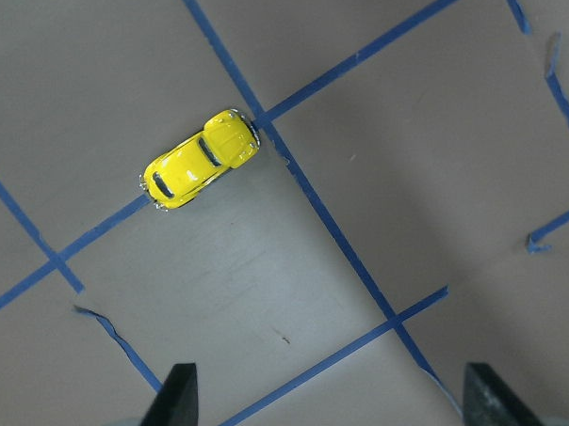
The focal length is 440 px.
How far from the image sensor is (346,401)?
443 mm

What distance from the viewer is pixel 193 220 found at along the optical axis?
40.4 cm

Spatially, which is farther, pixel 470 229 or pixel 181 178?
pixel 470 229

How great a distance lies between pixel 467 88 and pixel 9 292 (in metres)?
0.460

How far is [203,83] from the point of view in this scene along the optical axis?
0.380 m

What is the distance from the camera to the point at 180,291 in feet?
1.369

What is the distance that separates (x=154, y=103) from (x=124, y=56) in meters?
0.045

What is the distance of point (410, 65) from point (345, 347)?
0.893 ft

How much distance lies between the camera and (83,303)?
417 millimetres

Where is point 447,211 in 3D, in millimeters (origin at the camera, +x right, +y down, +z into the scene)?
(153, -2, 406)

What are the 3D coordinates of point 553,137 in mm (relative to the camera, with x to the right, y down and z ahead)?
(245, -69, 394)

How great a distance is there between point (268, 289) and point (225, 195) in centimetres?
9.9

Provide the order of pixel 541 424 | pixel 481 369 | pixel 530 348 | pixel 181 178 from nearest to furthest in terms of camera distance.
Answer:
1. pixel 541 424
2. pixel 481 369
3. pixel 181 178
4. pixel 530 348

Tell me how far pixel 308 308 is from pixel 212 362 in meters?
0.110

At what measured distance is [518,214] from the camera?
1.336ft

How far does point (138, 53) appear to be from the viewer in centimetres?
37.4

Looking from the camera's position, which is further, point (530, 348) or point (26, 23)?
point (530, 348)

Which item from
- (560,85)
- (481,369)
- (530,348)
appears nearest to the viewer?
(481,369)

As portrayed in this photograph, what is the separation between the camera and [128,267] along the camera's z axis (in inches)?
16.20

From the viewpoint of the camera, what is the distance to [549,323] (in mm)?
430

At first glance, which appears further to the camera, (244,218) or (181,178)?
(244,218)

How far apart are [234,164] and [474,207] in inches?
8.89

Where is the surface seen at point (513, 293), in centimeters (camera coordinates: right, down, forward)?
(22.5, 8.0, 42.3)
